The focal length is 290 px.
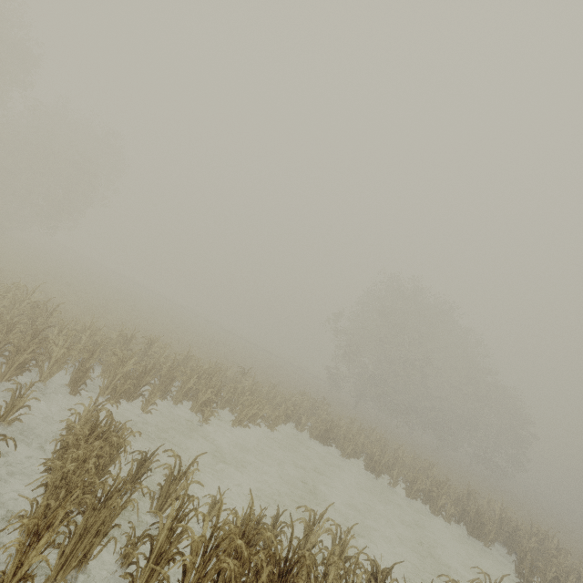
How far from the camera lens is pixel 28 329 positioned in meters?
9.85

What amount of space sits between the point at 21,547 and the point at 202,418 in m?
9.09

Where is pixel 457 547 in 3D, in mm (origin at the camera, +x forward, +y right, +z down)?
(13781, 7860, 12123)

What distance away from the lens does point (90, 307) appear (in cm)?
1898

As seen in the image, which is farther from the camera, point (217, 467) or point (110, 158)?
point (110, 158)

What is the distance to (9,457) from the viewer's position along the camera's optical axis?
6.20 m

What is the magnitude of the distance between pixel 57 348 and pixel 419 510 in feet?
61.3

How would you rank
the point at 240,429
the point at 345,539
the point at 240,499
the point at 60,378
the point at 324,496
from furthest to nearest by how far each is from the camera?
1. the point at 240,429
2. the point at 324,496
3. the point at 60,378
4. the point at 240,499
5. the point at 345,539

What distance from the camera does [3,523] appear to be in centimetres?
502

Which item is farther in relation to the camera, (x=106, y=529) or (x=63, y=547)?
(x=106, y=529)

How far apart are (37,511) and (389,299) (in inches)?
1268

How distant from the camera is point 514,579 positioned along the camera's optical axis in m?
13.1

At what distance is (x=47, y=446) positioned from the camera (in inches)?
276

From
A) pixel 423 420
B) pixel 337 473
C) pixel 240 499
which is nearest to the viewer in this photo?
pixel 240 499

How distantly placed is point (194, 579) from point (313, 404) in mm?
18505

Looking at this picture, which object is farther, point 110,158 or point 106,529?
point 110,158

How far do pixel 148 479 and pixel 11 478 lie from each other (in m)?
3.04

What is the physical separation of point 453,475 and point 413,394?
8777 mm

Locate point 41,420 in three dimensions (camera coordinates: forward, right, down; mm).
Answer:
(7680, -6588, 3396)

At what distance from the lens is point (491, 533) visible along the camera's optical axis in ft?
47.8
